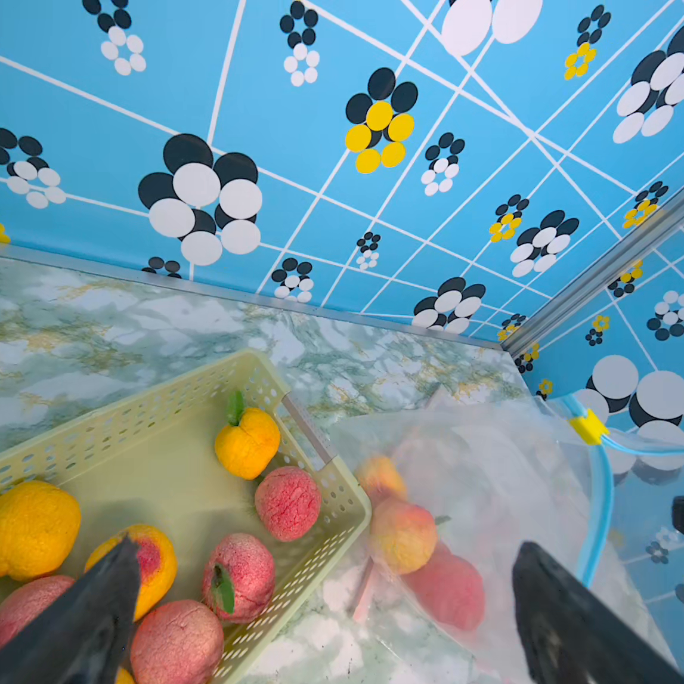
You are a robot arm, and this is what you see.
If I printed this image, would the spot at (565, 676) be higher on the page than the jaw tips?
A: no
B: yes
A
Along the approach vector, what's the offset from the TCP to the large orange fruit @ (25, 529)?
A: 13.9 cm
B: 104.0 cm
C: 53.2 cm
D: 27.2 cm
A
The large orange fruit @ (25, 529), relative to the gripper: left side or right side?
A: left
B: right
A
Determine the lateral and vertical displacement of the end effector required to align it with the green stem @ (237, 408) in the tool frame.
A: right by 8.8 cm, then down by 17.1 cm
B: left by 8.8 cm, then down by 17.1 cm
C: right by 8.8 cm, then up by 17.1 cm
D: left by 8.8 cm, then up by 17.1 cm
B
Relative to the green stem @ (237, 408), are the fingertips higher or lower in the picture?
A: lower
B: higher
A
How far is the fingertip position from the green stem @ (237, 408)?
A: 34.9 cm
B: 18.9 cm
A
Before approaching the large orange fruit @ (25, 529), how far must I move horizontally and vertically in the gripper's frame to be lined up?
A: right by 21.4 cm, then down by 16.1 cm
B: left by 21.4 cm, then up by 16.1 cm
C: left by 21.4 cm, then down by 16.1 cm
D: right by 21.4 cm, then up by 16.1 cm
C
